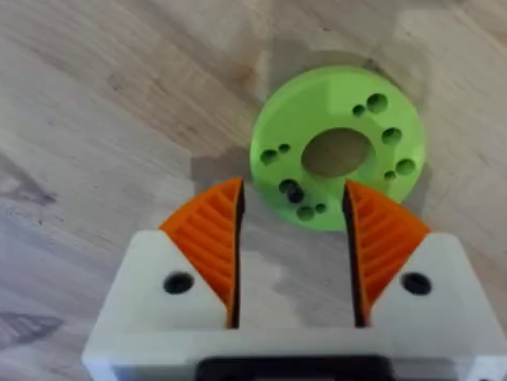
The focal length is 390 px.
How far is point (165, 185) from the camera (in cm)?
22.2
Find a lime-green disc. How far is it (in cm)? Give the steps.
Pixel: (338, 96)
Endpoints: (255, 185), (413, 106)
Apparent size = sqrt((413 - 255)^2 + (185 - 106)^2) = 177 px
Actual size: about 8.7 cm
Depth = focal length * actual size / apparent size = 390 * 8.7 / 177 = 19.2 cm
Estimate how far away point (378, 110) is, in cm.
18.4
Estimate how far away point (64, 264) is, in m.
0.25
